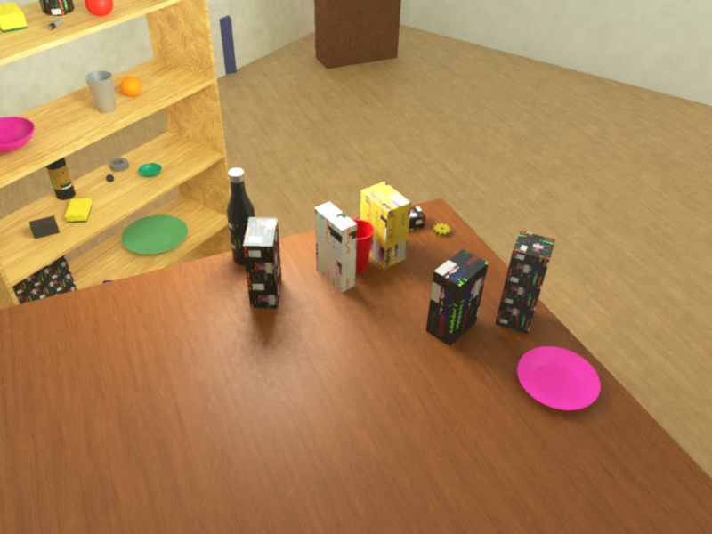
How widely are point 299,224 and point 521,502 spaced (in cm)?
208.2

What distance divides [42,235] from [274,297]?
97.8 cm

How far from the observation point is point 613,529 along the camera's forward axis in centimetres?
99.0

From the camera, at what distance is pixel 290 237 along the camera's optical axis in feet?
5.015

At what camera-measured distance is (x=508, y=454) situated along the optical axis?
1.087 metres

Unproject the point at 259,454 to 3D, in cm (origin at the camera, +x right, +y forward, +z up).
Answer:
(-16.4, 107.6, -31.9)

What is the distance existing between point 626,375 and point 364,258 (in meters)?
1.383

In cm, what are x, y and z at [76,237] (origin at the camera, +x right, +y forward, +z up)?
(-84.2, 190.8, 9.0)

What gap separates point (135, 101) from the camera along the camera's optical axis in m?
1.968

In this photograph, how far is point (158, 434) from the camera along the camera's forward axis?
3.611 feet

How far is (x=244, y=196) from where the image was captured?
4.416 feet

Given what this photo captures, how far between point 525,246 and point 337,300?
41.2 centimetres

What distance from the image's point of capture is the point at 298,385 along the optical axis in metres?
1.188

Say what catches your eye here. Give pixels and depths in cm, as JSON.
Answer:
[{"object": "box", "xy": [386, 222], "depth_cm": 136.1}, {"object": "bottle", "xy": [238, 214], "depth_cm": 135.3}, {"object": "gear", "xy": [441, 230], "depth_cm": 154.5}]

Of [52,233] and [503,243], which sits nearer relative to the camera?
[52,233]

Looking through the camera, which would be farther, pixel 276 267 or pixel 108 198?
pixel 108 198

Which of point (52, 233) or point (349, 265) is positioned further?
point (52, 233)

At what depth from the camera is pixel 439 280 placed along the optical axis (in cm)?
119.7
